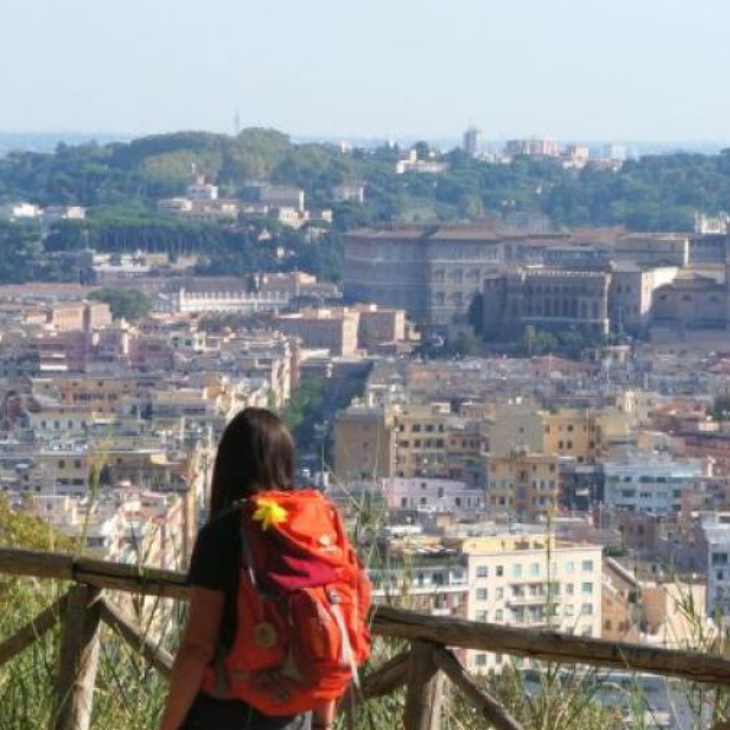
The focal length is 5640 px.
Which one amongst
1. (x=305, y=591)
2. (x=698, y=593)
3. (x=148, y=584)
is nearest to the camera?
(x=305, y=591)

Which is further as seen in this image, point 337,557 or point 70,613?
point 70,613

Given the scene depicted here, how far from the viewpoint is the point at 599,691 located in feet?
19.6

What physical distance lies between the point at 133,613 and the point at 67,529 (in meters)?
21.1

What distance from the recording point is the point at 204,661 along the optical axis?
5.01 metres

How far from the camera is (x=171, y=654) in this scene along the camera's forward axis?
6.20 m

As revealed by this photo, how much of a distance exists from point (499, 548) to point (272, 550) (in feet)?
84.9

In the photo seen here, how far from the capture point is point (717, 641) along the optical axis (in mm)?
6015

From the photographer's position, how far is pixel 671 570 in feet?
20.3

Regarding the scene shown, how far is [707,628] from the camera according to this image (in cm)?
634

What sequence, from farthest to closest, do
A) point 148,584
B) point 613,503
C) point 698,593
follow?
point 613,503 → point 698,593 → point 148,584

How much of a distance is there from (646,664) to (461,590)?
8405mm

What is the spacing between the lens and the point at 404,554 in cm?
664

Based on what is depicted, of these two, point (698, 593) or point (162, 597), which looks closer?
point (162, 597)

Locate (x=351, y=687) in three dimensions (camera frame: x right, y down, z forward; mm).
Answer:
(-13, 329, 5755)

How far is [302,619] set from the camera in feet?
16.2

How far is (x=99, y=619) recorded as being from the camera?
6054 mm

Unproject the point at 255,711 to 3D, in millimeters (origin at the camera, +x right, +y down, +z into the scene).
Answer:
(-98, 311, 5049)

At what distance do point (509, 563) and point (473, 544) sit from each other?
12.3ft

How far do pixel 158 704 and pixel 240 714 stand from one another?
124 cm

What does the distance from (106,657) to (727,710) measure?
3.15ft

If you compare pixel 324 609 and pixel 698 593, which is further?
pixel 698 593

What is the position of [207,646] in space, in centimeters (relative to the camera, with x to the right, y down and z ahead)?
(-14, 25, 500)
